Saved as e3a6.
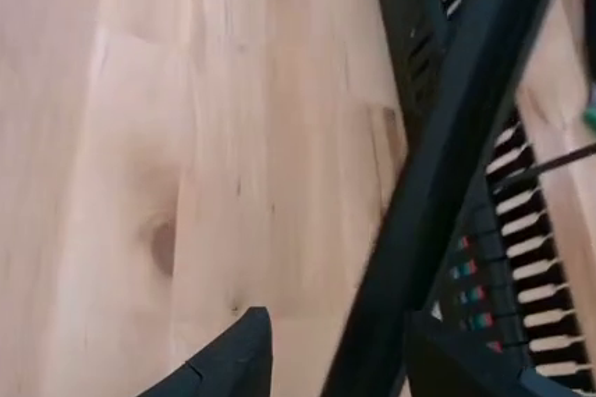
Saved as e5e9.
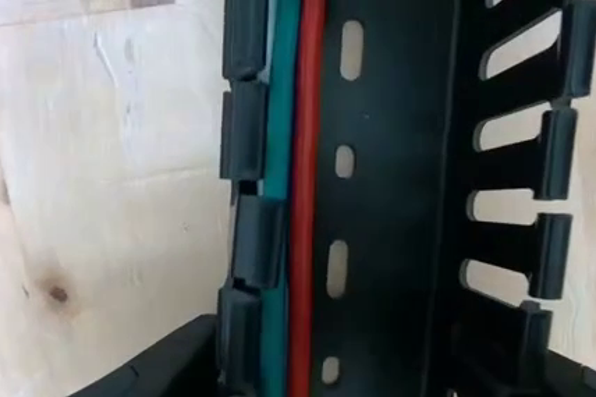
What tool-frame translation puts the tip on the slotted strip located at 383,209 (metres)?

It needs 0.007m right, 0.030m up and 0.000m forward.

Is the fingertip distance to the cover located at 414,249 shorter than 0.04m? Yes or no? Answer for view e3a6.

Yes

